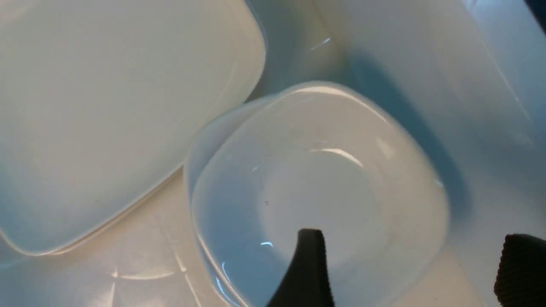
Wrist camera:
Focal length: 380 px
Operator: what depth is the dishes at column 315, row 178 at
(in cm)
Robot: Roughly 23.1 centimeters.
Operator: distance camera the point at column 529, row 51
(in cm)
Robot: Roughly 11.6 centimeters.
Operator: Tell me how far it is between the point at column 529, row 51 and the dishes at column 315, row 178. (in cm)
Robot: Roughly 13.4 centimeters.
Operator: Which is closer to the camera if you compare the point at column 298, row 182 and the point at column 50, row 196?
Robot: The point at column 298, row 182.
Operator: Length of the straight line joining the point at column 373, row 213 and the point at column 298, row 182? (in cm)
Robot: Roughly 4.7 centimeters.
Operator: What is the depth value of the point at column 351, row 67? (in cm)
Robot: Roughly 25.5 centimeters.
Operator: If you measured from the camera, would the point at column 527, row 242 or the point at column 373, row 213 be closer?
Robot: The point at column 527, row 242.
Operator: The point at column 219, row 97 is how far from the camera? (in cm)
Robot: Roughly 26.0 centimeters.
